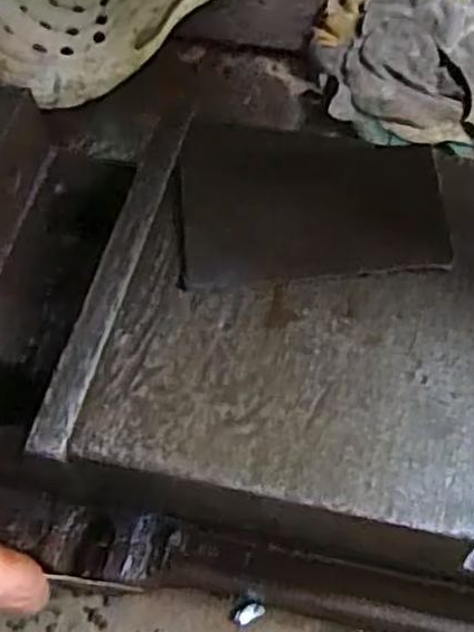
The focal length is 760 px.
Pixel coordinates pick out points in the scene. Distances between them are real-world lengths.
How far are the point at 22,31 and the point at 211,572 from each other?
0.363 m

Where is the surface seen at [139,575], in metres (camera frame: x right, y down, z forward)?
(-0.045, 0.121, 0.348)

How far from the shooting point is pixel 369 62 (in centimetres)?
52.8

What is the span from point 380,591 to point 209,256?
0.172 metres

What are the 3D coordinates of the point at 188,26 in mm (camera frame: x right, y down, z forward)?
(-34, -209, 576)

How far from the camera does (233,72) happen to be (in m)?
0.560

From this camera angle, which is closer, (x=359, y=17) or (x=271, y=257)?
(x=271, y=257)

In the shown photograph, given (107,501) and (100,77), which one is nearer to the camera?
(107,501)

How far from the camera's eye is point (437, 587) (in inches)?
13.22

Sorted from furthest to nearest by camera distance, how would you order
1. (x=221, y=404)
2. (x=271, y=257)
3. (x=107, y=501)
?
(x=107, y=501)
(x=271, y=257)
(x=221, y=404)

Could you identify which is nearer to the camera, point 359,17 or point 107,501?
point 107,501

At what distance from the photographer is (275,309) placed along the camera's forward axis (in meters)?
0.314

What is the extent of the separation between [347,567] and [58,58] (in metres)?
0.368

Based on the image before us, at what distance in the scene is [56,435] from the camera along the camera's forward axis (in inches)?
11.48

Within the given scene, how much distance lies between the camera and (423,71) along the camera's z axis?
1.705 feet

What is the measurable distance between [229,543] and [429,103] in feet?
1.069

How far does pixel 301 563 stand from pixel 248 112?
1.037 feet

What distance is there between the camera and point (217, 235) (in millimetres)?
333

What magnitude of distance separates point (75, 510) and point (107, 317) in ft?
0.352

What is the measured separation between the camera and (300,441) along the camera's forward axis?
11.11 inches

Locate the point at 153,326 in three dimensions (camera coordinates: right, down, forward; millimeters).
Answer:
(-33, 5, 314)

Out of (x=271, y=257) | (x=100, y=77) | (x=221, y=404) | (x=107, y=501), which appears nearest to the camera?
(x=221, y=404)

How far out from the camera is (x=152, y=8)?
0.528 m
